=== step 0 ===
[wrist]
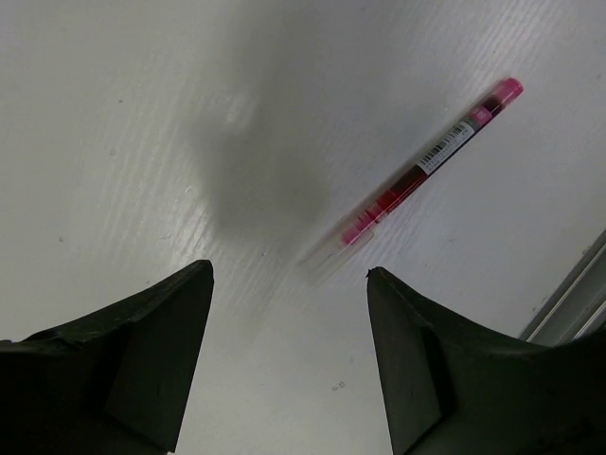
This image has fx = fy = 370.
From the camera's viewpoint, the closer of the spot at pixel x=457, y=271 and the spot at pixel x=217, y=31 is the spot at pixel x=217, y=31.
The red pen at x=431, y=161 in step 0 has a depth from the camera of 18 centimeters.
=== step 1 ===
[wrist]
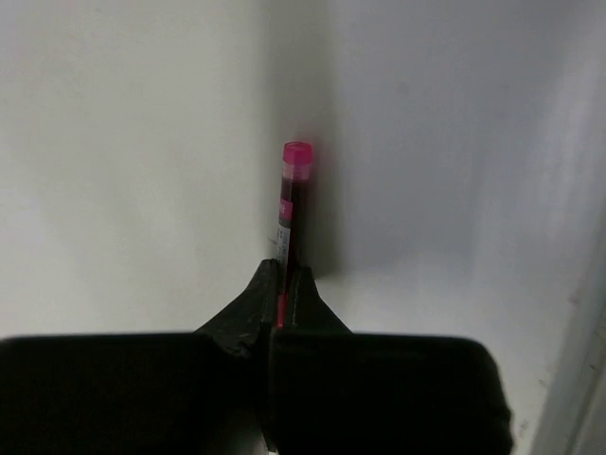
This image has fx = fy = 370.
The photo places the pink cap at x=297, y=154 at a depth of 12 centimeters.
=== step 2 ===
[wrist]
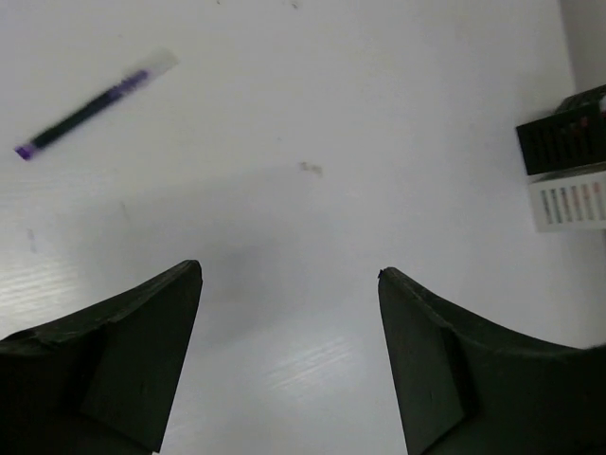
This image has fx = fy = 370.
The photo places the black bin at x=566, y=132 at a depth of 48 centimeters.
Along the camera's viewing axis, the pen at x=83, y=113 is 28 centimeters out.
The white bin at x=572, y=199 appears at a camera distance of 50 centimeters.
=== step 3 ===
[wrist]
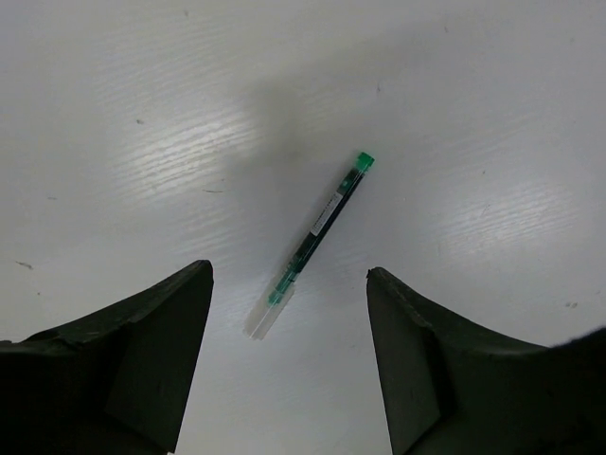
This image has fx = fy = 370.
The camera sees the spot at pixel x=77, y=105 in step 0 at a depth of 17 centimeters.
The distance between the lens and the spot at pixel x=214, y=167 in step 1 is 14 centimeters.
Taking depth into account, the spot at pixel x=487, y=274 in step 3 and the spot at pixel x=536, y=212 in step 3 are 5 centimeters apart.
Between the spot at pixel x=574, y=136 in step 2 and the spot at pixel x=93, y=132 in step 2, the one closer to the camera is the spot at pixel x=93, y=132 in step 2.
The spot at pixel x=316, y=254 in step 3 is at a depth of 24 centimeters.
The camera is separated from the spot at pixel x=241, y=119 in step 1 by 12 centimeters.
